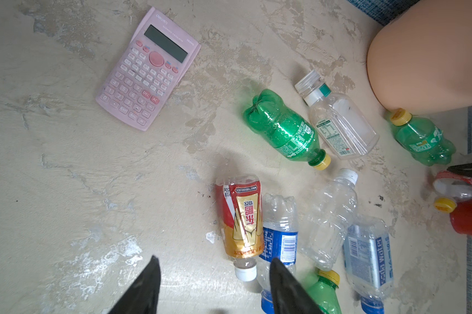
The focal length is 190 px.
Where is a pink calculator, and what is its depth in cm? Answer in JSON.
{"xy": [153, 63], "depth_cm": 25.8}
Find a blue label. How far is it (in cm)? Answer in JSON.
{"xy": [281, 242], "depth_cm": 25.3}
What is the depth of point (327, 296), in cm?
29.3
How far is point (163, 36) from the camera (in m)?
0.265
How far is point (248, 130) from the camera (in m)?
0.314
